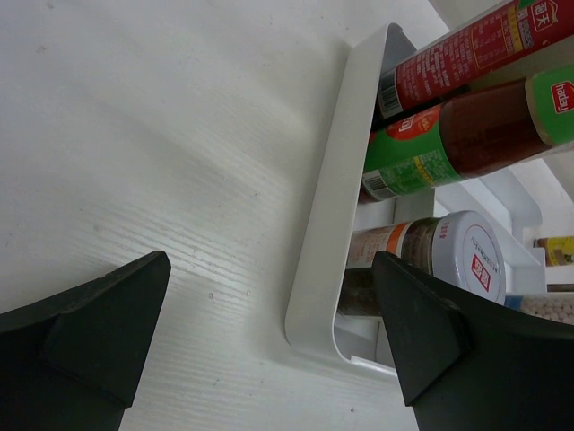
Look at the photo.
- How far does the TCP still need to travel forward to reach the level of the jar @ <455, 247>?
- 1.7cm.
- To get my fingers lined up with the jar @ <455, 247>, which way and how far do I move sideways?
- Right by 9.1cm.
